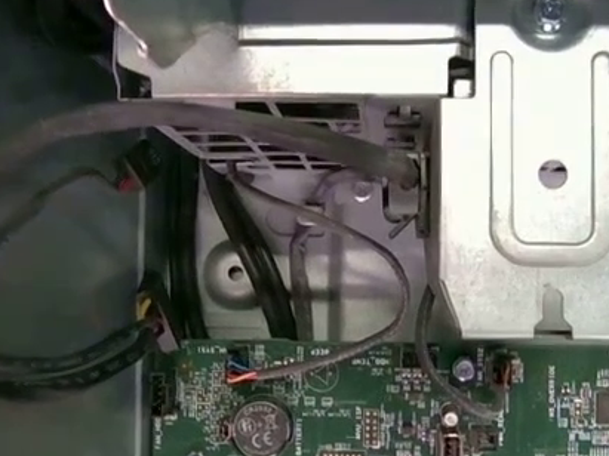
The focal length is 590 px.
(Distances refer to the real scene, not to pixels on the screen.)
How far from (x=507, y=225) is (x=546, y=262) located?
11 mm

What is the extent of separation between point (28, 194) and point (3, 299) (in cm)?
2.4

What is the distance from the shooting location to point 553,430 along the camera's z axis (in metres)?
0.192

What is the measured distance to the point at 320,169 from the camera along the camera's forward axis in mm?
217

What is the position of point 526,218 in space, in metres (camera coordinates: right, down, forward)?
(0.047, -0.002, 0.121)

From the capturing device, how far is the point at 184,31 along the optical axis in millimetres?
99

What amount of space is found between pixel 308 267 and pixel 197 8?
132 millimetres

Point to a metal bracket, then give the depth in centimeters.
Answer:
(550, 196), 12.1 centimeters

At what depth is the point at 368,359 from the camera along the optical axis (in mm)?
203

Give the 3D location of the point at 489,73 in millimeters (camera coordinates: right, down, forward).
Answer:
(40, -34, 126)

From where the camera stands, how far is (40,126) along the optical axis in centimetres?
10.8

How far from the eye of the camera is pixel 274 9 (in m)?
0.134

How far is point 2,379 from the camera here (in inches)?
4.88

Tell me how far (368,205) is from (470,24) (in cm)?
9.9

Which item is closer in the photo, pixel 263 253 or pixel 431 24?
pixel 431 24

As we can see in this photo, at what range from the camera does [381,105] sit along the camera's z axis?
13.7 centimetres

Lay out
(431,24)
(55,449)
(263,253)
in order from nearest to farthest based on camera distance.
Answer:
(431,24), (55,449), (263,253)
